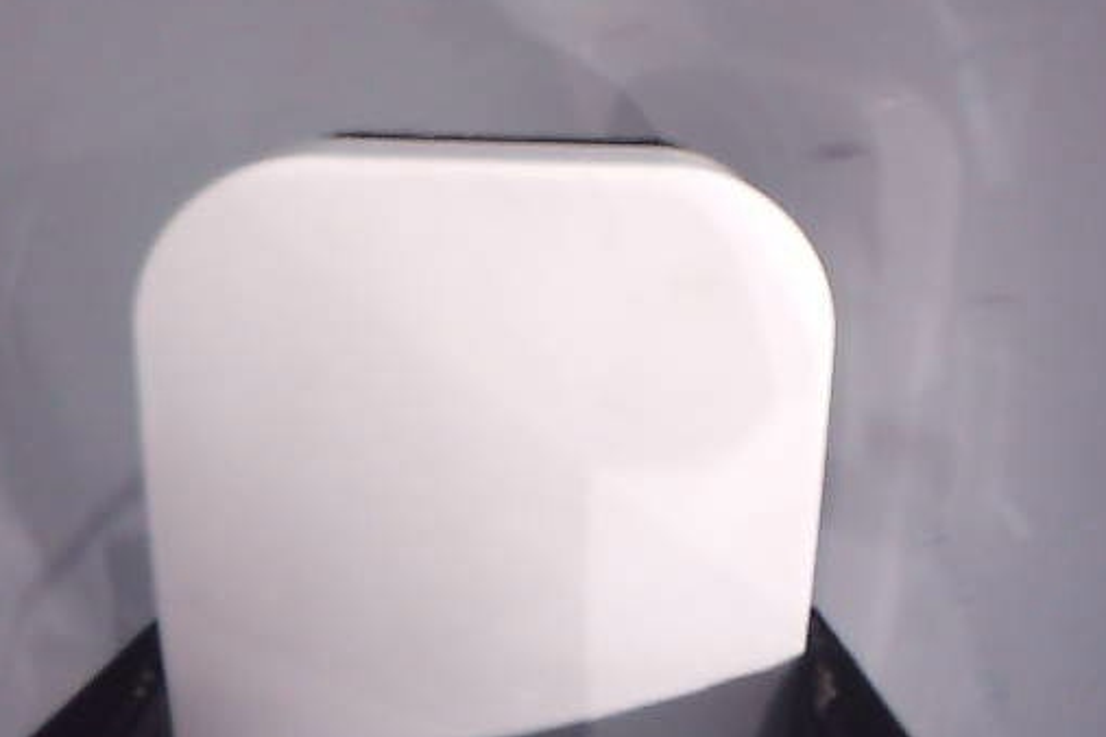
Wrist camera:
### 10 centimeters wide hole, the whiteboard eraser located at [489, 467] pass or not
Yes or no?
yes

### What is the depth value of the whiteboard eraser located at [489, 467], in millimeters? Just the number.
90

